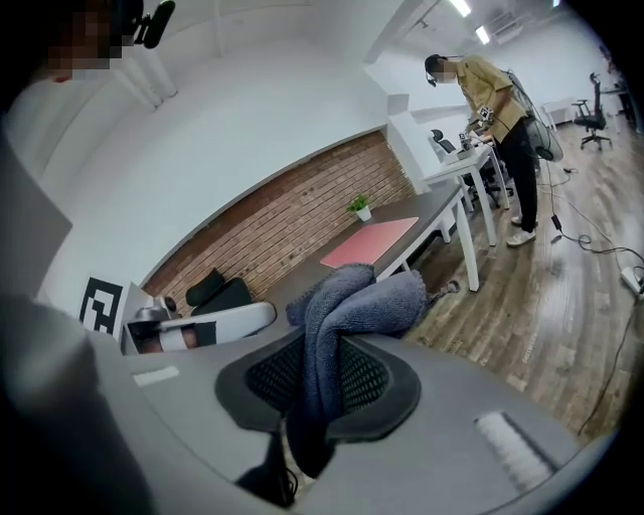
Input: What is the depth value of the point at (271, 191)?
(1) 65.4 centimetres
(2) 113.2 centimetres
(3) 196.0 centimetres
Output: 2
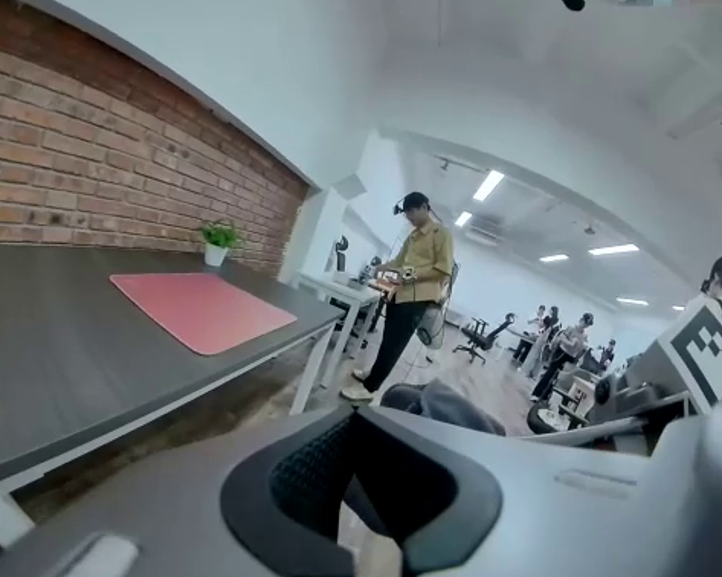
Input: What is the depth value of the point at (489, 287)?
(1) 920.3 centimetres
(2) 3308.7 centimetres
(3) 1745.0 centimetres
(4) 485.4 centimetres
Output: 4
